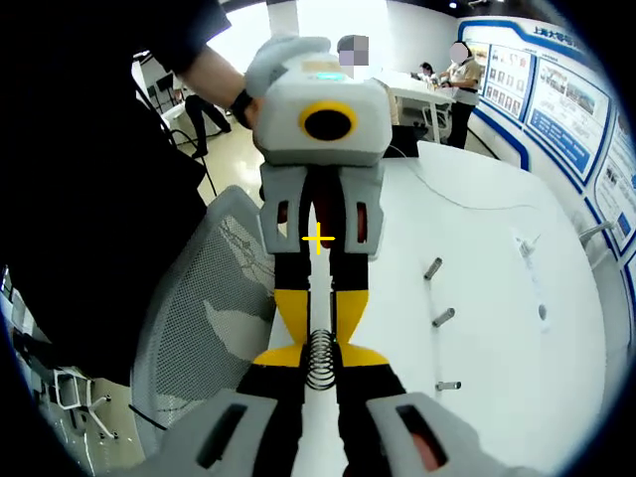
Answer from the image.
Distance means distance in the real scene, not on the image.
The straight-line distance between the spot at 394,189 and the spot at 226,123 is 297.5 cm.
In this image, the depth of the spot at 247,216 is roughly 33.2 cm.
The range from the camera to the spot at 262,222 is 12.7 cm.
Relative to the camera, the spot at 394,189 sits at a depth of 49.6 cm.
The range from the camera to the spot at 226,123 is 243.1 cm.
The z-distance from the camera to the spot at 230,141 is 247.6 cm.
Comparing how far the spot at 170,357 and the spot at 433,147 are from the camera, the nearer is the spot at 170,357.
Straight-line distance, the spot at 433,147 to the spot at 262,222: 78.4 cm.
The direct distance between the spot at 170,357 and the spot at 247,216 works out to 25.2 cm.
